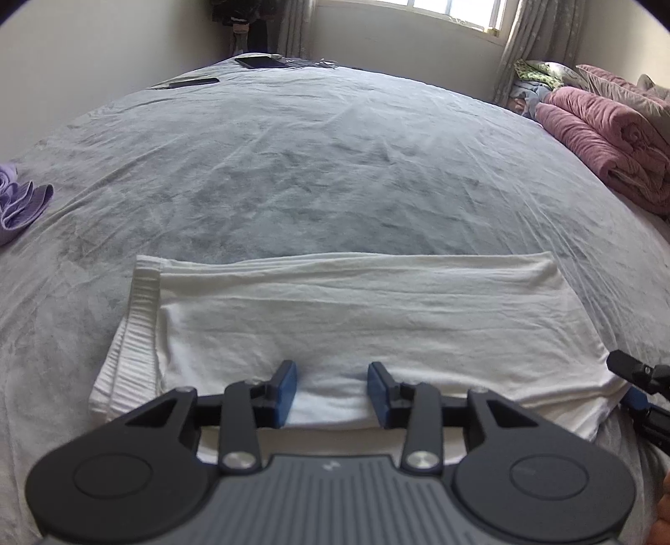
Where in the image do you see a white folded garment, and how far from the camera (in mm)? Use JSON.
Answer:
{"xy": [360, 323], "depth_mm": 187}

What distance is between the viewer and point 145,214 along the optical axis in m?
0.255

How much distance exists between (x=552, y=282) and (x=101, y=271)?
0.401 m

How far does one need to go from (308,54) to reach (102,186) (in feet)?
7.674

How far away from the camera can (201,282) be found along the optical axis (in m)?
0.177

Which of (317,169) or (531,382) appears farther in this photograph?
(317,169)

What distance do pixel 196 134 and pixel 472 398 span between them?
0.490 metres

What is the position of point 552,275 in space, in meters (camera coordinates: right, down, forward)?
(0.219, -0.019, 0.251)

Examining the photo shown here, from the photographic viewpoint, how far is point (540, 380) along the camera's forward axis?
0.175 meters

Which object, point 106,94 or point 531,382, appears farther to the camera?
point 106,94

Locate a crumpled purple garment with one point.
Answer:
(21, 201)

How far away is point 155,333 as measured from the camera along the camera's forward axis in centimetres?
15.7

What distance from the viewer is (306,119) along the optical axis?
0.484 meters

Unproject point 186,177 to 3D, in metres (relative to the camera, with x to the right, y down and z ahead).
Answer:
(-0.162, -0.131, 0.307)

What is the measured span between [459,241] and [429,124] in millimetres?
439

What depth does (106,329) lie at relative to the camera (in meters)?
0.168

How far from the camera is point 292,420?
0.142 meters

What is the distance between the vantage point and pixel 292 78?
0.809 metres

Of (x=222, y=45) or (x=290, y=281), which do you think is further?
(x=222, y=45)

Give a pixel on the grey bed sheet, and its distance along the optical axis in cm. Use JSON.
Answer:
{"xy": [318, 168], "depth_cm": 34.2}
